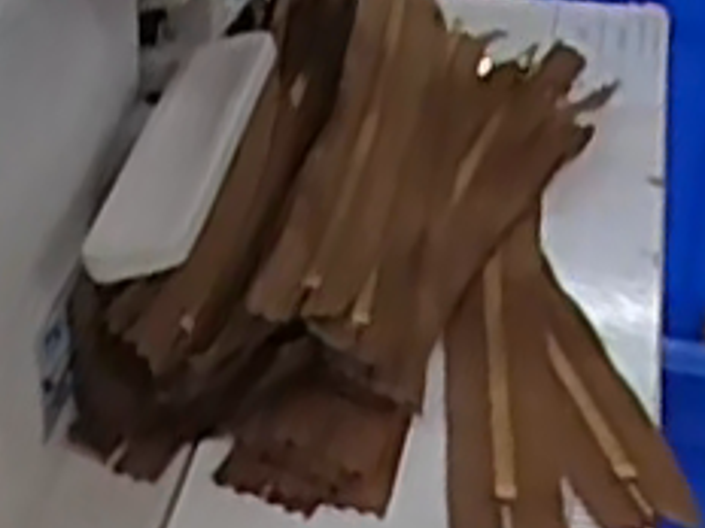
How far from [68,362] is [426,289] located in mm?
109

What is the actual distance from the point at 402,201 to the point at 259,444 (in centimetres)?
9.9

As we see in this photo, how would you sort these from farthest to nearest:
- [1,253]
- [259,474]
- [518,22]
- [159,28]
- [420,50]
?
[518,22]
[420,50]
[159,28]
[259,474]
[1,253]

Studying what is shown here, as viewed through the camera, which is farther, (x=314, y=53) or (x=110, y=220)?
(x=314, y=53)

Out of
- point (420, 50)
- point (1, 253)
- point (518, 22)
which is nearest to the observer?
point (1, 253)

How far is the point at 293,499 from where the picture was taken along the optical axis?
414 millimetres

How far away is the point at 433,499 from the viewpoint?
0.417m

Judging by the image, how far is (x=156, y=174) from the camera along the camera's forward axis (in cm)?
40.5

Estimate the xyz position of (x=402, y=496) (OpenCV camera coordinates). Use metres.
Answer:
(0.012, 0.055, 0.418)

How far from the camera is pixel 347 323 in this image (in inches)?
17.42

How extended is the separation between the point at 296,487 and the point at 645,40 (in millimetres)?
282

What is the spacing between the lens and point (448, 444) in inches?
17.02

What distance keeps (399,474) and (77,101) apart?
0.117m

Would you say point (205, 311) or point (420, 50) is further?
point (420, 50)

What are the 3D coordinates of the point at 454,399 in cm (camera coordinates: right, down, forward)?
(2.6, 3.4, 44.7)

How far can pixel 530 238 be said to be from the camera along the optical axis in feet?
1.657

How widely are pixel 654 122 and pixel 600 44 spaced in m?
0.071

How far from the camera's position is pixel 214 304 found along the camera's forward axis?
1.453ft

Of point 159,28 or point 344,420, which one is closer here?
point 344,420

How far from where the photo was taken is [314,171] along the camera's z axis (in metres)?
0.484

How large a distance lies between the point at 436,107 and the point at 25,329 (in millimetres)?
170

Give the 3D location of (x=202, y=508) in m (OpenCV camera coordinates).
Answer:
(-0.035, 0.057, 0.409)

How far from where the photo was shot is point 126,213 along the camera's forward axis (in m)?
0.392
